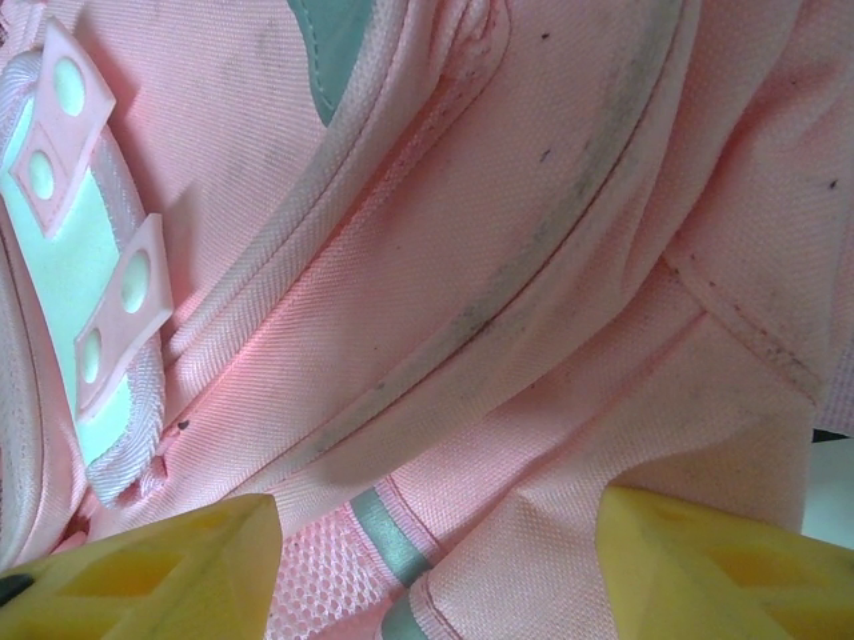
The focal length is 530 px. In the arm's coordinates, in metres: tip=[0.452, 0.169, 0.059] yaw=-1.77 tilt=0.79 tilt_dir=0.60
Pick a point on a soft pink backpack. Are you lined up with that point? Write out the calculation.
Soft pink backpack: at (485, 260)
Spot straight below the gripper: (454, 512)
Offset right in the picture ~ 0.015 m
Offset up in the picture ~ 0.044 m
Picture right, in the arm's axes = (cos(yaw), sin(yaw)) = (cos(-1.77), sin(-1.77)) = (-0.198, -0.980)
Picture up, in the arm's axes = (-sin(yaw), cos(yaw)) = (0.980, -0.198)
Move = offset right * picture right + offset up * picture up = 0.015 * (-0.198, -0.980) + 0.044 * (0.980, -0.198) = (0.040, -0.023) m
Goal = tip + move = (0.452, 0.169) + (0.040, -0.023) = (0.492, 0.146) m
Distance to move = sqrt(0.040**2 + (-0.023)**2) = 0.046 m
Lined up (within 0.02 m)? 0.046 >= 0.02, so no
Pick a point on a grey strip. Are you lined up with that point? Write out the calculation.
Grey strip: at (404, 560)
Spot straight below the gripper: (454, 512)
Offset right in the picture ~ -0.013 m
Offset up in the picture ~ -0.011 m
Picture right, in the arm's axes = (cos(yaw), sin(yaw)) = (cos(-1.77), sin(-1.77)) = (-0.198, -0.980)
Picture up, in the arm's axes = (-sin(yaw), cos(yaw)) = (0.980, -0.198)
Move = offset right * picture right + offset up * picture up = -0.013 * (-0.198, -0.980) + (-0.011) * (0.980, -0.198) = (-0.008, 0.015) m
Goal = tip + move = (0.452, 0.169) + (-0.008, 0.015) = (0.444, 0.184) m
Distance to move = sqrt((-0.008)**2 + 0.015**2) = 0.017 m
Lined up (within 0.02 m)? 0.017 < 0.02, so yes
